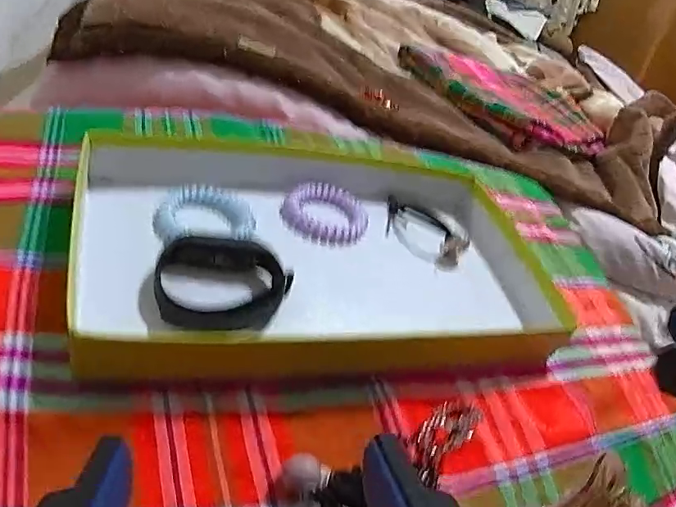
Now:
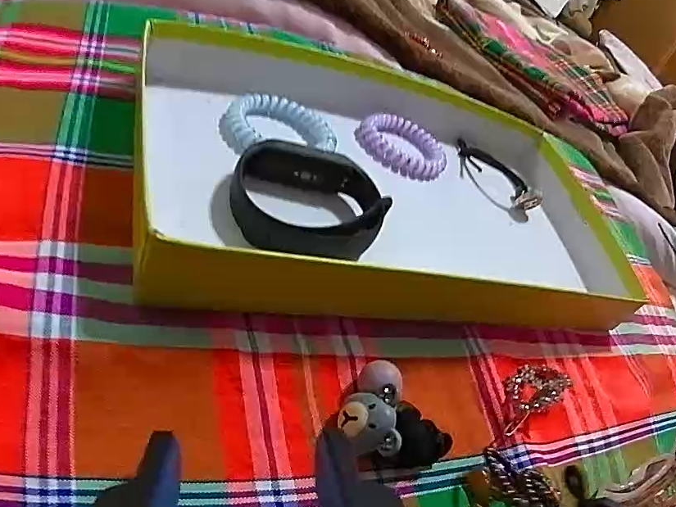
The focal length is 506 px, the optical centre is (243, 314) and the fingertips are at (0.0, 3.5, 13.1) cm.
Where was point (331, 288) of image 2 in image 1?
[233, 360]
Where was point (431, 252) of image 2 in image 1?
[345, 312]
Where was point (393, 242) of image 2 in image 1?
[308, 306]
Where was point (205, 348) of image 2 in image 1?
[127, 412]
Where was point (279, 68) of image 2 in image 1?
[209, 160]
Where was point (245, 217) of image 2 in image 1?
[162, 304]
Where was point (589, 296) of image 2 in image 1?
[509, 334]
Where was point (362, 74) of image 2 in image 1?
[287, 155]
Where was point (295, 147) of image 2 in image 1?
[208, 239]
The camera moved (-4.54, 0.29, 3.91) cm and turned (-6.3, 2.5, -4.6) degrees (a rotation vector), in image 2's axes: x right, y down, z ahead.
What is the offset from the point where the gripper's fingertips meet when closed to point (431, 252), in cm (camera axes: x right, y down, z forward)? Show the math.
In image 1: (345, 312)
Lens distortion: too large to triangulate
Estimated depth ≈ 22.3 cm
Right of the camera ≈ 8.7 cm
Down from the camera ≈ -2.9 cm
Offset = (right, down, depth) − fingertips = (8.7, -2.9, 22.3) − (0.0, 3.5, 13.1) = (8.7, -6.4, 9.2) cm
Would the fingertips close on that exact spot? no
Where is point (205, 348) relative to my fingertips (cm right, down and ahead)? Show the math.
In image 1: (127, 412)
Lens distortion: small
With the camera's turn undone = (127, 412) rotated by (6.3, -2.5, 4.6) degrees = (100, 346)
Parallax in x = 100 − 205 = -105 px
Pixels from centre = 100 − 243 = -143 px
Depth = (focal length × move right − pixels from centre × move ahead) / parallax = (506 × (-4.54) − (-143) × 3.91) / (-105) = (-2297.24 − (-559.13)) / (-105) = -1738.11 / (-105) = 16.6 cm
Right of the camera = (x − centre x) × depth / focal length = (205 − 243) × 16.6 / 506 = -1.2 cm
Down from the camera = (y − centre y) × depth / focal length = (348 − 314) × 16.6 / 506 = 1.1 cm
Offset = (right, down, depth) − fingertips = (-1.2, 1.1, 16.6) − (0.0, 3.5, 13.1) = (-1.2, -2.4, 3.5) cm
Would the fingertips close on that exact spot? no
